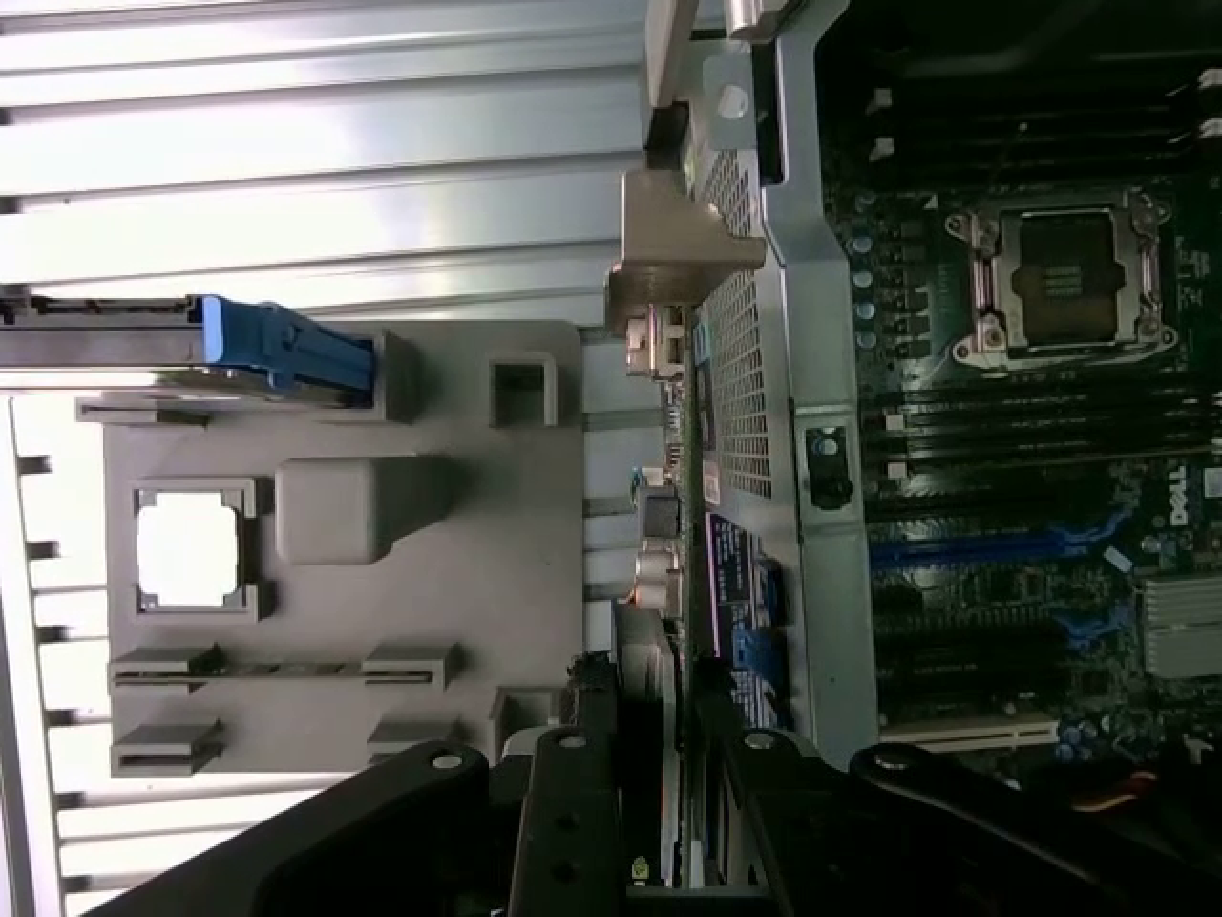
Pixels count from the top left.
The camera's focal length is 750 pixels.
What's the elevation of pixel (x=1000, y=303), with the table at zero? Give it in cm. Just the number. 1.6
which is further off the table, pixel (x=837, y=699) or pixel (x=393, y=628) pixel (x=837, y=699)
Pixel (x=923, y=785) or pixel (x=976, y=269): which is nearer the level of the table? pixel (x=976, y=269)
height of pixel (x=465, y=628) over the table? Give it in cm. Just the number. 0.0
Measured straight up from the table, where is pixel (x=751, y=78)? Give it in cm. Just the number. 14.9
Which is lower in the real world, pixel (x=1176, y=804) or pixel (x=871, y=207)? pixel (x=871, y=207)
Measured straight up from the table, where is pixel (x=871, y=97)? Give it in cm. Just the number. 2.8
